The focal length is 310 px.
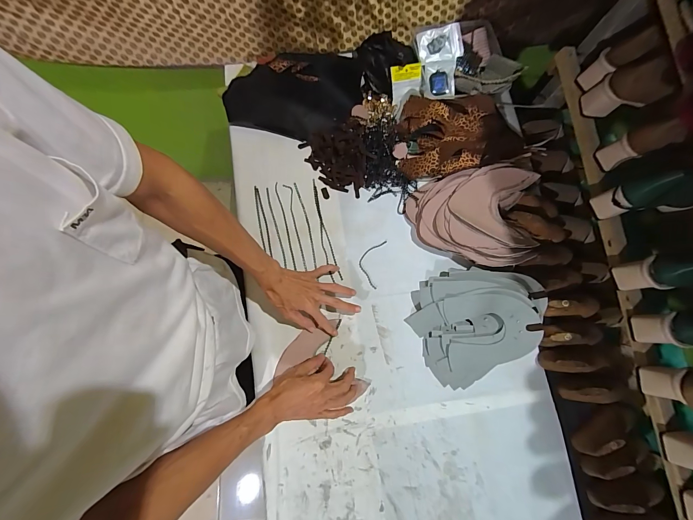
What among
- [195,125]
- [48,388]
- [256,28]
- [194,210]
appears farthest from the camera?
[195,125]

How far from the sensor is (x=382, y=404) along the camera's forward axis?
603 millimetres

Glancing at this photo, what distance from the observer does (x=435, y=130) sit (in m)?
0.661

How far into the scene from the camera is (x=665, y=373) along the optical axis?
495 mm

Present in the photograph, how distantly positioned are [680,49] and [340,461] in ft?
2.761

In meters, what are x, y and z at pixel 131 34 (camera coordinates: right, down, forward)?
(-0.548, -0.573, 0.784)

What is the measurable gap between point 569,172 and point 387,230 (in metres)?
0.526

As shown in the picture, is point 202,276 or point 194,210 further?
point 202,276

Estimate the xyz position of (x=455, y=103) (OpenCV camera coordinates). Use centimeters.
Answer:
(24.1, -34.5, 68.1)

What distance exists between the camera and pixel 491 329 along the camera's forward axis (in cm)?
57.9

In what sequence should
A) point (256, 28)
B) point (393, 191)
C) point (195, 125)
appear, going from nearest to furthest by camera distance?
point (393, 191) → point (256, 28) → point (195, 125)

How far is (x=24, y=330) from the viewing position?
0.181 meters

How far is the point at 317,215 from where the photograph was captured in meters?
0.687

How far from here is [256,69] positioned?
0.741 m

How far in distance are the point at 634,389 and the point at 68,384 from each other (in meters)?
1.066

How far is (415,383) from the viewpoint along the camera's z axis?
0.613 m

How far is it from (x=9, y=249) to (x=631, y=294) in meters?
0.811

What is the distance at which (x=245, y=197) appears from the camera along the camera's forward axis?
0.696 metres

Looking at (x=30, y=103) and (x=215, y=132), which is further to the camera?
(x=215, y=132)

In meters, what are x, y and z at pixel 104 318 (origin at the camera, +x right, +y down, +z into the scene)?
(-0.199, 0.048, 0.252)

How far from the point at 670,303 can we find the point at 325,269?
61.7 cm

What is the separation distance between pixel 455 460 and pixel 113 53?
124.8 cm

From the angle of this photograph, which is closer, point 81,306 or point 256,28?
point 81,306
